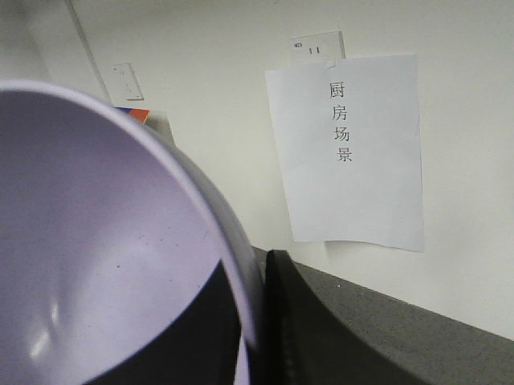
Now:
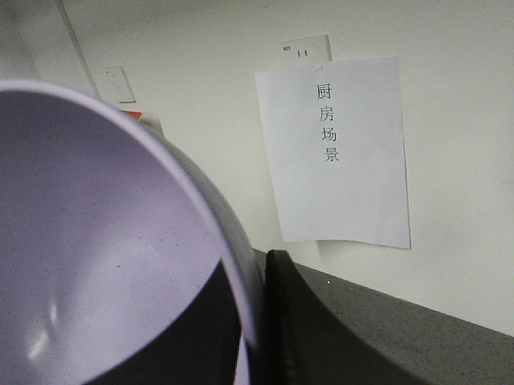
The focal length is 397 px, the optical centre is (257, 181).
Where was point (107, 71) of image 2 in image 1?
[115, 69]
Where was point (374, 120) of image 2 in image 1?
[389, 120]
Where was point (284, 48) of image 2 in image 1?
[295, 45]
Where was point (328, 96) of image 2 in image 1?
[341, 95]
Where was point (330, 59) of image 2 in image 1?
[343, 57]
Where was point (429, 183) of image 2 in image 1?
[446, 186]
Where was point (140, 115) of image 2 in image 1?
[147, 112]
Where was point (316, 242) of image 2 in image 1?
[325, 243]
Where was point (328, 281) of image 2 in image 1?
[339, 285]
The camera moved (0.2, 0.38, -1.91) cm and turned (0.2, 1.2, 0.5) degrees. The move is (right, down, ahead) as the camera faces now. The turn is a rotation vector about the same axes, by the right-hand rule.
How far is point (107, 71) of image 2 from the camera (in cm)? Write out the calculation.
In image 1: (115, 69)
Lens distortion: small
With the camera's turn undone = (115, 69) rotated by (-0.2, -1.2, -0.5) degrees = (105, 71)
Disparity in x = 105 - 107 = -2 px, too small to triangulate
Estimated depth ≈ 102.0 cm
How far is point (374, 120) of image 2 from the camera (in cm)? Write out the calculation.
In image 1: (389, 120)
Lens distortion: small
With the camera's turn undone = (389, 120) rotated by (-0.2, -1.2, -0.5) degrees = (379, 121)
Disparity in x = 379 - 374 = 5 px, too small to triangulate
Estimated depth ≈ 58.4 cm
